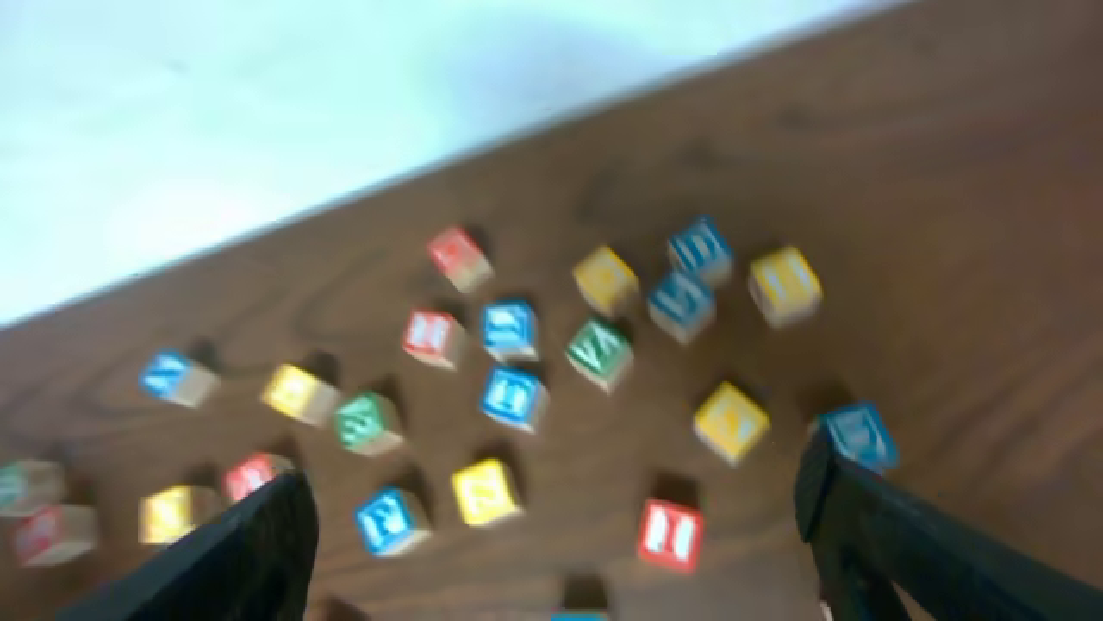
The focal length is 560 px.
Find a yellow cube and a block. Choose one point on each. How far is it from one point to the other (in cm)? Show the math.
Yellow cube: at (729, 421), depth ≈ 31.8 cm
Block: at (783, 283), depth ≈ 34.2 cm
Gap in the image plane ≈ 9.0 cm
Depth gap = 34.2 - 31.8 = 2.4 cm
Total distance = √(gap in the image plane² + depth gap²) = √(9.0² + 2.4²) = 9.3 cm
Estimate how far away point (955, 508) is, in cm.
30.5
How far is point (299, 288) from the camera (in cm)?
45.5
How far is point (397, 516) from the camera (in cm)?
33.6
